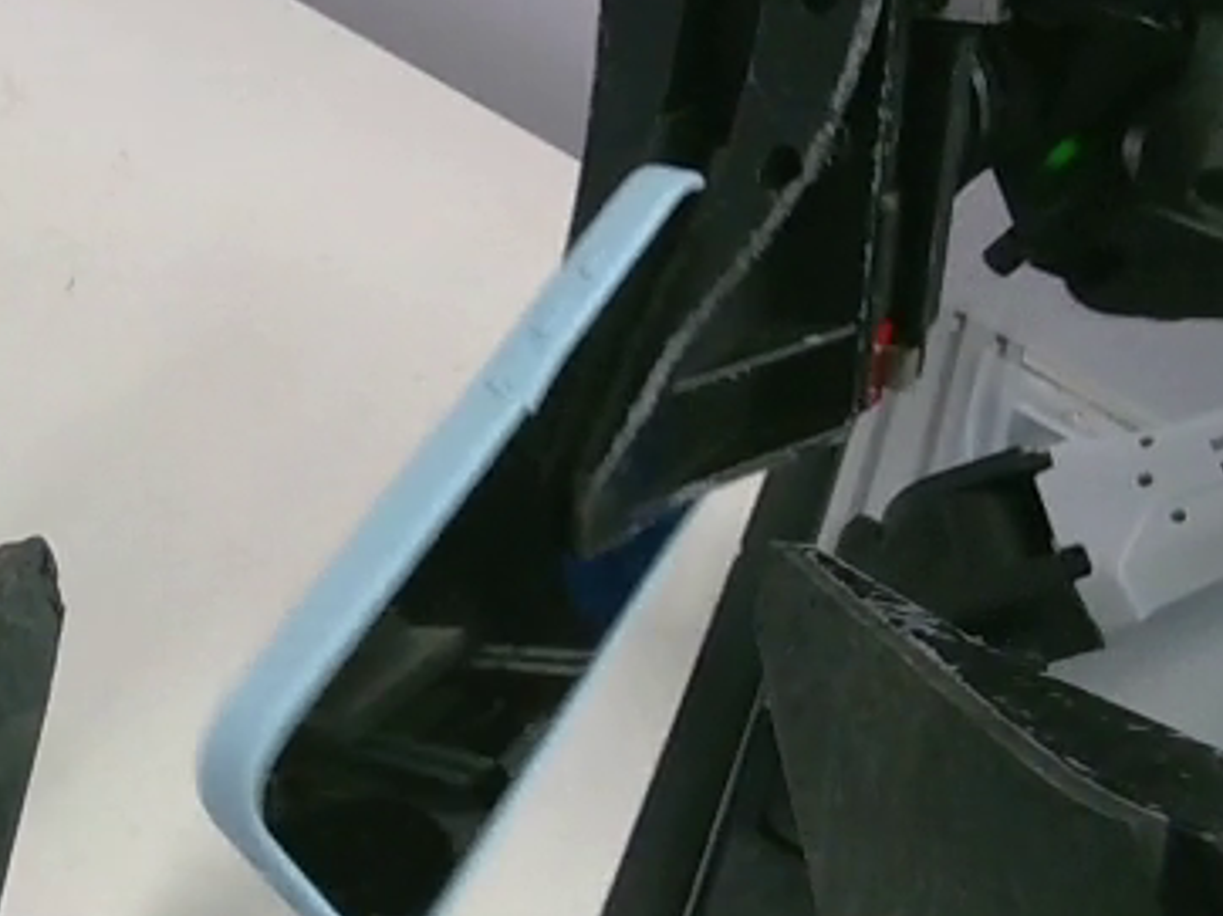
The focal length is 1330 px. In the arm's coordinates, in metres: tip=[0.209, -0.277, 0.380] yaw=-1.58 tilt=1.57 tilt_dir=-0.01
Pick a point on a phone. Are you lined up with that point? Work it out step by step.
Phone: pixel (386, 728)
Going straight down, the gripper lands at: (283, 799)
Offset right in the image ~ 0.017 m
Offset up in the image ~ 0.015 m
Image right, in the arm's axes = (cos(yaw), sin(yaw)) = (cos(-1.58), sin(-1.58)) = (-0.009, -1.000)
Image up, in the arm's axes = (-sin(yaw), cos(yaw)) = (1.000, -0.009)
Move = offset right * image right + offset up * image up = 0.017 * (-0.009, -1.000) + 0.015 * (1.000, -0.009) = (0.015, -0.017) m
Goal = tip + move = (0.209, -0.277) + (0.015, -0.017) = (0.224, -0.294) m
Distance to move = sqrt(0.015**2 + (-0.017)**2) = 0.023 m
Lined up (within 0.02 m)? 0.023 >= 0.02, so no
